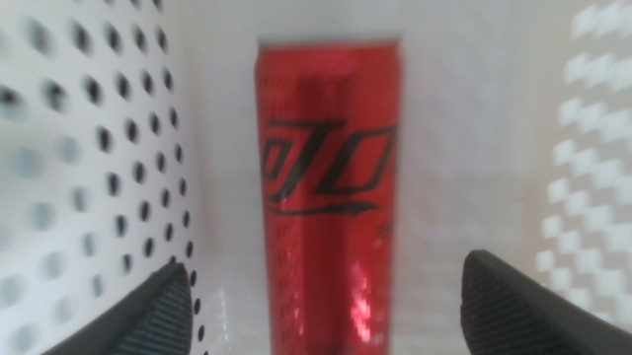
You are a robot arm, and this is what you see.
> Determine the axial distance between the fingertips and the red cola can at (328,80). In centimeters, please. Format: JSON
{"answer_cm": 7}
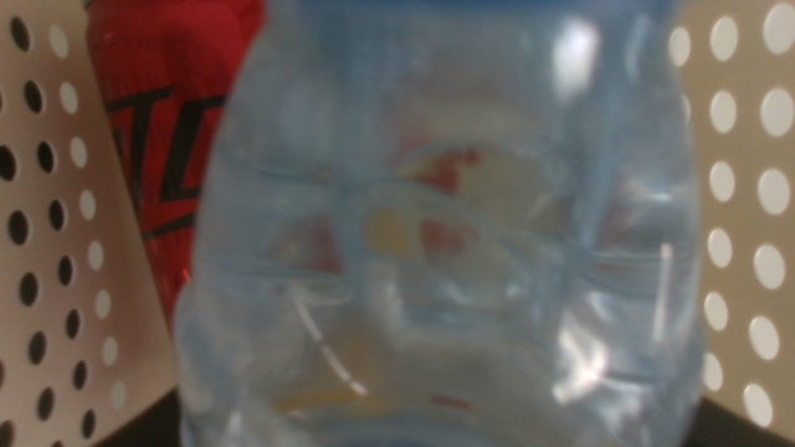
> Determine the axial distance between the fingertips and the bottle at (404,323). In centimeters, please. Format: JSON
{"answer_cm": 5}
